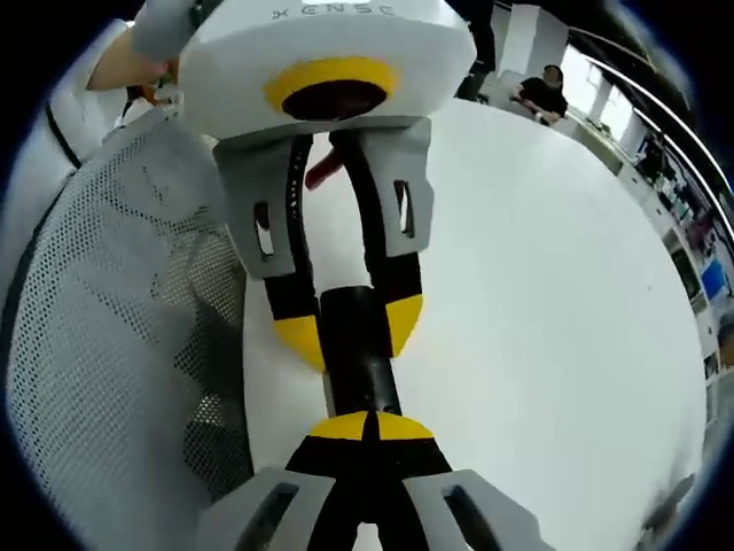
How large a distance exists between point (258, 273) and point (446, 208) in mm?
200

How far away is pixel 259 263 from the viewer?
0.344ft

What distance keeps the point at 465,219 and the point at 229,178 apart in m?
0.21

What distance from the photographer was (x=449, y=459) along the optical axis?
0.12 meters

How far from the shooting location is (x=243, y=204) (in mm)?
88

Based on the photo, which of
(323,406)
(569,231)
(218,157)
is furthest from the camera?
(569,231)

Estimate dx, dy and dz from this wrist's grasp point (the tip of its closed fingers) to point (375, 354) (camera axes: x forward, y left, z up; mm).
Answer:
(16, 7, 19)

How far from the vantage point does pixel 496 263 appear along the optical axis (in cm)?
20.0

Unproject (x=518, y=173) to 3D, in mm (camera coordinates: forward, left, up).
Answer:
(294, -237, 190)

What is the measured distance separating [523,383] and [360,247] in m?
0.17

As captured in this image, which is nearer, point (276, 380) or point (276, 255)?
point (276, 255)

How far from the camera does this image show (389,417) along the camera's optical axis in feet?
0.32

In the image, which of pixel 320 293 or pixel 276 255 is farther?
pixel 320 293

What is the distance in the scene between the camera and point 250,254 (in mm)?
101

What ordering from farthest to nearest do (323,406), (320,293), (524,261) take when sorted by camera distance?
(524,261), (320,293), (323,406)

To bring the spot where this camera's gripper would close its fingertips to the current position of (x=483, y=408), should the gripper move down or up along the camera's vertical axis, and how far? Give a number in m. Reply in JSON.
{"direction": "down", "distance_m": 0.024}

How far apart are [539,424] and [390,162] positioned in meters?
0.20

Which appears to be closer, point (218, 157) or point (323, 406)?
point (218, 157)

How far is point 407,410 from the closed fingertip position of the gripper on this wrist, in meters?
0.03

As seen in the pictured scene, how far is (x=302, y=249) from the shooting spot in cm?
11.6

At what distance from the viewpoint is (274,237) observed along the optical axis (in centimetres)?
10.0

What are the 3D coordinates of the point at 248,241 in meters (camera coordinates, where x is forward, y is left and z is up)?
(0.098, 0.055, 0.023)

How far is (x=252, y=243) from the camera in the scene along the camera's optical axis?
99 mm

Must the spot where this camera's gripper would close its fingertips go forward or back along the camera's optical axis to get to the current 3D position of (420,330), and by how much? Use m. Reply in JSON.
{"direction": "forward", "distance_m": 0.039}

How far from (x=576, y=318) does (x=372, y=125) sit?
245 millimetres

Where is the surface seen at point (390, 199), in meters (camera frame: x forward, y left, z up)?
(0.100, -0.009, 0.041)

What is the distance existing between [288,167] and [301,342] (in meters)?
0.09
